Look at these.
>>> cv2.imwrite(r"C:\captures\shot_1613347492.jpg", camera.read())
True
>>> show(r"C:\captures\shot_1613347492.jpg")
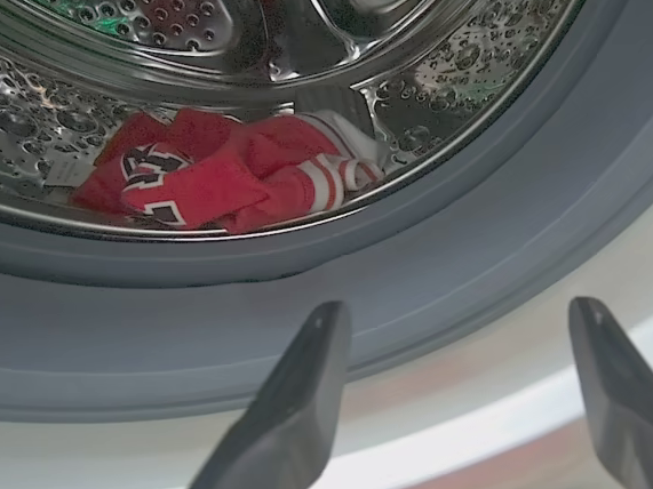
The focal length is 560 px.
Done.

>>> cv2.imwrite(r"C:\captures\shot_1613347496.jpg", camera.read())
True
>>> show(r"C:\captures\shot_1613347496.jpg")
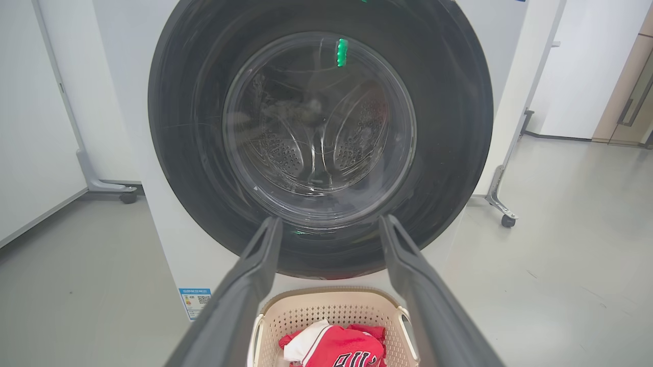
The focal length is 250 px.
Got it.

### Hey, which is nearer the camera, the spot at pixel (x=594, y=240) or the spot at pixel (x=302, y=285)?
The spot at pixel (x=302, y=285)

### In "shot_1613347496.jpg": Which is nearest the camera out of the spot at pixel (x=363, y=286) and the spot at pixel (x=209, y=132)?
The spot at pixel (x=209, y=132)

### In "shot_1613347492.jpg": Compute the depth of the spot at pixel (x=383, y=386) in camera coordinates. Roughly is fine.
9 in

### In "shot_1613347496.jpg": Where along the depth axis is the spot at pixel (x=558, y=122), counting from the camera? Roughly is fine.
106 in

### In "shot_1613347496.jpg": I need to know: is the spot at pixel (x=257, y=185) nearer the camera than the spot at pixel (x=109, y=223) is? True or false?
True

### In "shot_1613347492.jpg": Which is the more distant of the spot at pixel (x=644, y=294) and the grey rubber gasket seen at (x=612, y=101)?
The spot at pixel (x=644, y=294)

